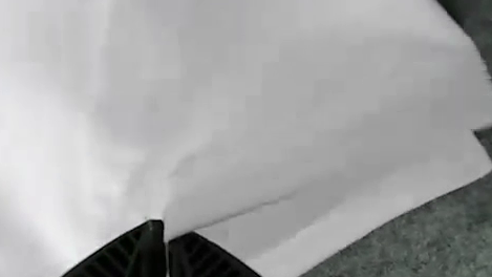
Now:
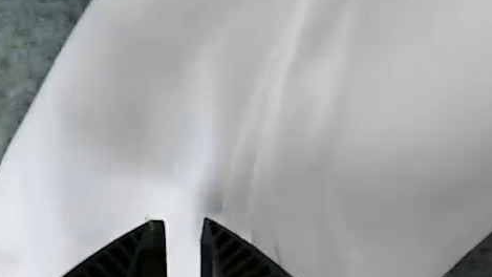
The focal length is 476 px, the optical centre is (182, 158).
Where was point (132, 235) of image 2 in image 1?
on the gripper
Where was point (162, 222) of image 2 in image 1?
on the gripper
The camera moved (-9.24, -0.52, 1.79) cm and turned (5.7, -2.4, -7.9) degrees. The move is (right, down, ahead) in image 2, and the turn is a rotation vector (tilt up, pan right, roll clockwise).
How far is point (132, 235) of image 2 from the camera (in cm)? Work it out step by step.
In image 1: it moves with the camera, so can't triangulate
Depth by eye: about 12.6 cm
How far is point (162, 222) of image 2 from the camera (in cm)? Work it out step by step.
In image 1: it moves with the camera, so can't triangulate
Depth by eye: about 13.5 cm
